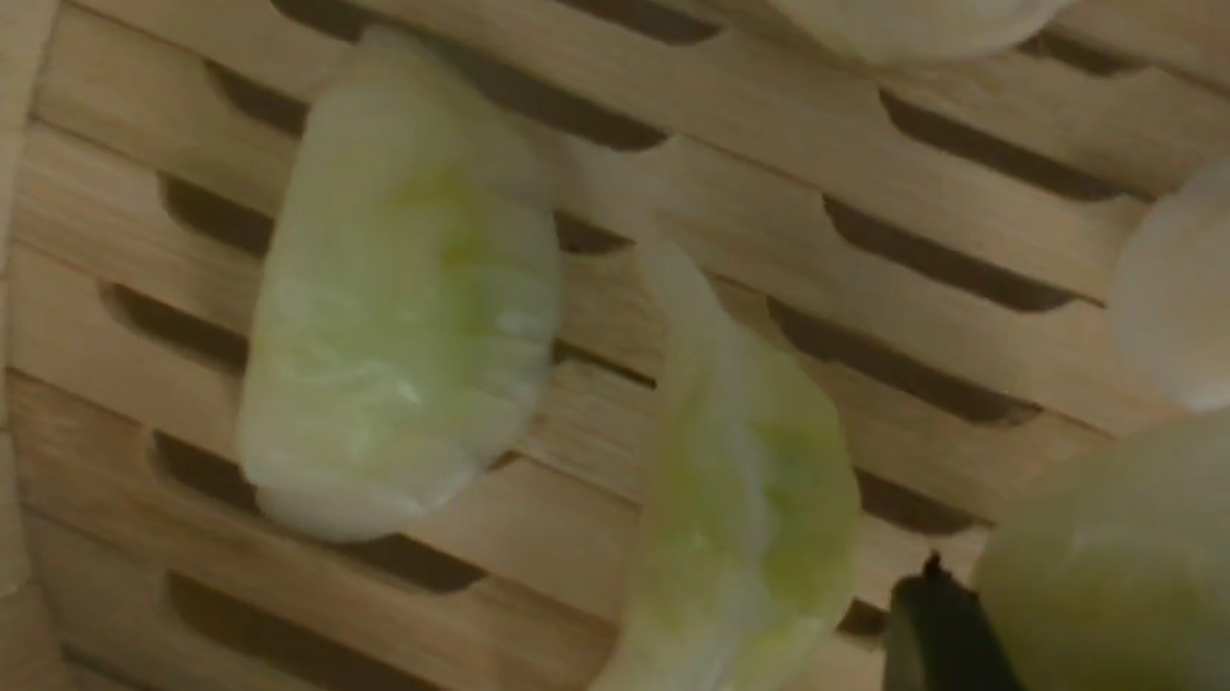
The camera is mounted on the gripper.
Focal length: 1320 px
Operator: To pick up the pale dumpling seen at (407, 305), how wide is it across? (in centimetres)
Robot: My estimate is 3.2 cm.
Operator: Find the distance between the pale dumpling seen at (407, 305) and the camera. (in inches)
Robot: Maybe 5.2 in.
